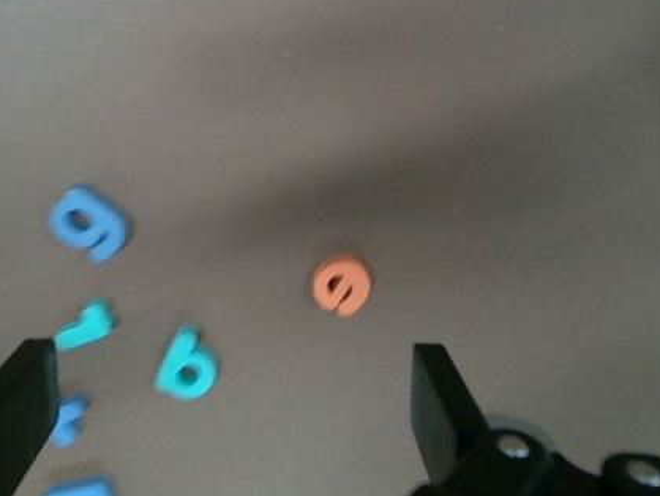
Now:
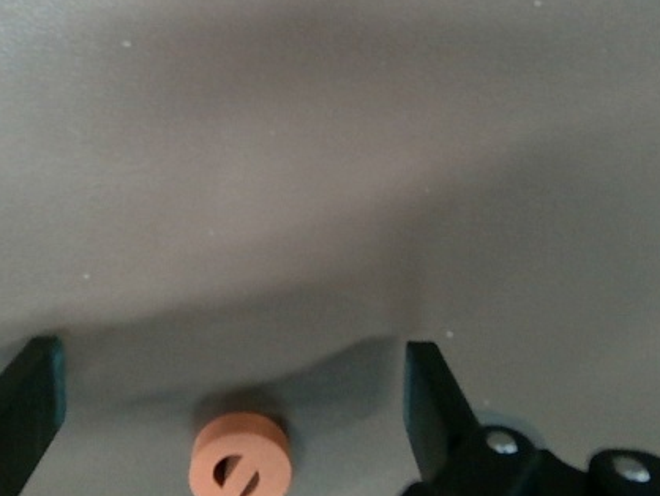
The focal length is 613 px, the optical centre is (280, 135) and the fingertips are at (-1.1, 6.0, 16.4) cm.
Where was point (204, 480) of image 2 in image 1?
[322, 289]
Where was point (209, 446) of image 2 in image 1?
[325, 270]
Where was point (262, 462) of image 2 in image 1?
[354, 279]
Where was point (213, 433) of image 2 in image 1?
[327, 263]
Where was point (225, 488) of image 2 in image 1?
[333, 294]
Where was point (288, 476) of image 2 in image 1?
[368, 288]
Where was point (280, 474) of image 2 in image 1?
[363, 287]
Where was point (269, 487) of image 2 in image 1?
[357, 294]
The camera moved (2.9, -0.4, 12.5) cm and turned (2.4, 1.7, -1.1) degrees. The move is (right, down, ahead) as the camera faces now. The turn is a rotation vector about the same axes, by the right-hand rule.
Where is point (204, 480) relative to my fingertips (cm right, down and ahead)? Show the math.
Match in image 1: (322, 289)
Lens distortion: small
Corrected for the turn = (322, 289) rotated by (-2.4, -1.7, 1.1) degrees = (301, 317)
Parallax in y = 317 - 480 = -163 px
Pixels from centre = 317 - 135 = 182 px
Depth = (focal length * move down - pixels from centre * move ahead) / parallax = (613 * (-0.4) - 182 * 12.5) / (-163) = (-245.2 - 2275) / (-163) = -2520.2 / (-163) = 15.5 cm
Right of the camera = (x - centre x) * depth / focal length = (204 - 280) * 15.5 / 613 = -1.9 cm
Down from the camera = (y - centre y) * depth / focal length = (480 - 135) * 15.5 / 613 = 8.7 cm
From the fingertips = (right, down, depth) - fingertips = (-1.9, 8.7, 15.5) - (-1.1, 6.0, 16.4) = (-0.8, 2.7, -0.9) cm
Would the fingertips close on that exact spot? no
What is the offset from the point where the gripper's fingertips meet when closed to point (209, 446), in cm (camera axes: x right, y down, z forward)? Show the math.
Match in image 1: (325, 270)
Lens distortion: small
Corrected for the turn = (325, 270) rotated by (-2.4, -1.7, 1.1) degrees = (304, 298)
Parallax in y = 298 - 446 = -148 px
Pixels from centre = 298 - 135 = 163 px
Depth = (focal length * move down - pixels from centre * move ahead) / parallax = (613 * (-0.4) - 163 * 12.5) / (-148) = (-245.2 - 2037.5) / (-148) = -2282.7 / (-148) = 15.4 cm
Right of the camera = (x - centre x) * depth / focal length = (209 - 280) * 15.4 / 613 = -1.8 cm
Down from the camera = (y - centre y) * depth / focal length = (446 - 135) * 15.4 / 613 = 7.8 cm
From the fingertips = (right, down, depth) - fingertips = (-1.8, 7.8, 15.4) - (-1.1, 6.0, 16.4) = (-0.7, 1.8, -1.0) cm
Would the fingertips close on that exact spot? maybe
